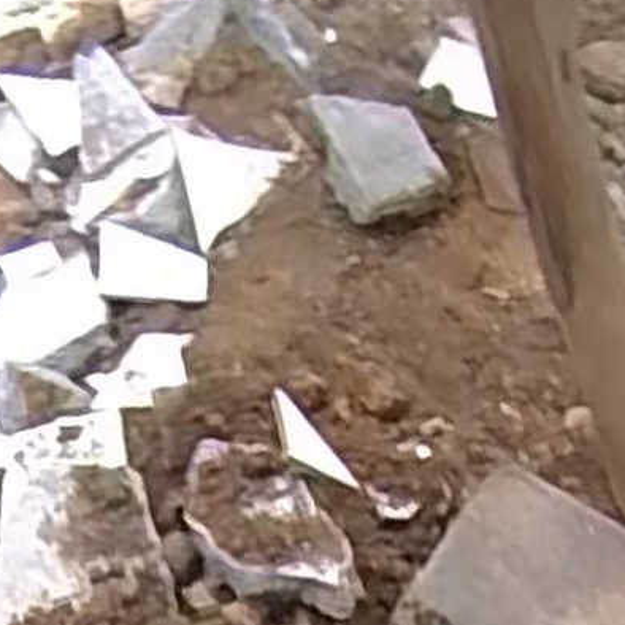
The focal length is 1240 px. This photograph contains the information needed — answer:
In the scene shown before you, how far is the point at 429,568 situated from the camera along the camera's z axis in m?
0.859

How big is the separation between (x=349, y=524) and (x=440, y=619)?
0.295ft

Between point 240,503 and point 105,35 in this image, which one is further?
point 105,35

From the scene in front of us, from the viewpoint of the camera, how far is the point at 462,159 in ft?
3.902

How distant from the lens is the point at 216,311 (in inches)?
41.32

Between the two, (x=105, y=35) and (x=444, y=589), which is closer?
(x=444, y=589)

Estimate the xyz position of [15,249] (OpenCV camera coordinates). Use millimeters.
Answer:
(-275, -58, 1156)

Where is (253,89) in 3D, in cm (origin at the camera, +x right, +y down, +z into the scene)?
(-5.6, -21.1, 117.9)

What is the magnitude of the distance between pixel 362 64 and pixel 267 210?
20.2cm

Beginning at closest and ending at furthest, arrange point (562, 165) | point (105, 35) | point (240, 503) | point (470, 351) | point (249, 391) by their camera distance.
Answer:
point (562, 165) → point (240, 503) → point (249, 391) → point (470, 351) → point (105, 35)

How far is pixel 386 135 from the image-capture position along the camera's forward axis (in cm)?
114.1

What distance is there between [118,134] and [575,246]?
75.8 cm

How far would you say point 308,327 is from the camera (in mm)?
1036

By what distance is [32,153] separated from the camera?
1.187 metres

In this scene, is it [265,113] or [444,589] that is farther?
[265,113]

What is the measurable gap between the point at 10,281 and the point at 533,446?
1.614 feet

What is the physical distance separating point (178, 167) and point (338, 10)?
0.306 metres

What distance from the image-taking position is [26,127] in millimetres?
1198

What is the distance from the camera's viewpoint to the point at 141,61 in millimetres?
1184

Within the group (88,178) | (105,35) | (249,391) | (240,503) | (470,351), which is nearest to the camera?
(240,503)

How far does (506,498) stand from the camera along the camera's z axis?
0.876m

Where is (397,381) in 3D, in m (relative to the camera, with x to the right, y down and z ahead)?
(0.069, 0.056, 1.009)
